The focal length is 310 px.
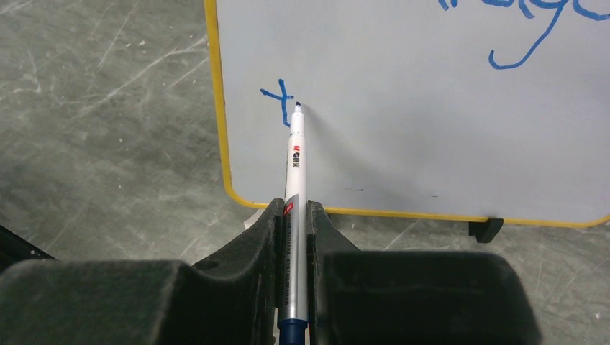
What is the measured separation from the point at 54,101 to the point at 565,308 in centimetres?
53.9

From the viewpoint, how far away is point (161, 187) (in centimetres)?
29.4

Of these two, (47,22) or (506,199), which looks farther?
(47,22)

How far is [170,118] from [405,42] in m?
0.231

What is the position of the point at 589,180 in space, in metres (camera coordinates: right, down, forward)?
(0.226, 0.008, 0.251)

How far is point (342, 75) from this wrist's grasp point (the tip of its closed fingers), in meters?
0.091

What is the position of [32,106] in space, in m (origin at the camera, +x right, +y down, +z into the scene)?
(-0.268, -0.063, 0.297)

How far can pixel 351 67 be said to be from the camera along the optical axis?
0.617 feet

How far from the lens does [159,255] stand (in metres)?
0.284

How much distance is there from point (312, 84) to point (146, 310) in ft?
0.582

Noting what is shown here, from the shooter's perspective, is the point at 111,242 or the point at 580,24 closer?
the point at 580,24

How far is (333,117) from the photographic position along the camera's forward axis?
212 millimetres

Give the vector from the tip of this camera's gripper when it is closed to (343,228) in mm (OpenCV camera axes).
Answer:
(37, 37, 151)

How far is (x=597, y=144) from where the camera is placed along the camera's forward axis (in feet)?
0.743

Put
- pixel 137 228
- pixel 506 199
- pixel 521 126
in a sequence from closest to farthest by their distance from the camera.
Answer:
1. pixel 521 126
2. pixel 506 199
3. pixel 137 228

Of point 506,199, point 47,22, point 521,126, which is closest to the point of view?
point 521,126

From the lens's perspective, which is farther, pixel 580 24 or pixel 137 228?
pixel 137 228

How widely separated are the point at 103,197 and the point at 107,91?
104 mm

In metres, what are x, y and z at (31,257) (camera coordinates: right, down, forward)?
(-0.249, 0.077, 0.275)

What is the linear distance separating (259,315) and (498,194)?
0.252 m

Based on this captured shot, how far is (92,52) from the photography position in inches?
12.20

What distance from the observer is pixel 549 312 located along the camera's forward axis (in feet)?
0.992

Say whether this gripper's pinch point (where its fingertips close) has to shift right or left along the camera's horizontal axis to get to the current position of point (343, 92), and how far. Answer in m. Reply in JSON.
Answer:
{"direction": "right", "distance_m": 0.026}

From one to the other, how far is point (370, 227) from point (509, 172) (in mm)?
127

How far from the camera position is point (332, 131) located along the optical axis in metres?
0.219

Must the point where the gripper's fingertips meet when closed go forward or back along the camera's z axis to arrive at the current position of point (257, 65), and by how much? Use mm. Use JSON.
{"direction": "forward", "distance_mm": 38}

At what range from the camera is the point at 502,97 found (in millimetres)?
201
